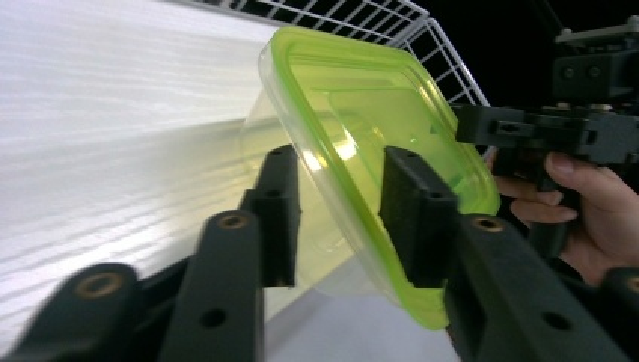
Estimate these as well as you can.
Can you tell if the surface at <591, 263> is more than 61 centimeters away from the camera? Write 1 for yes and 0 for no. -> 0
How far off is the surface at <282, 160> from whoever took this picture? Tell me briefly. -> Maybe 11.3 centimeters.
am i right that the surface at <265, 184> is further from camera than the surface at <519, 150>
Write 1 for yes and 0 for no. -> 0
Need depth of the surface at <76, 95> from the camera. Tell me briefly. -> About 26.5 centimeters from the camera.
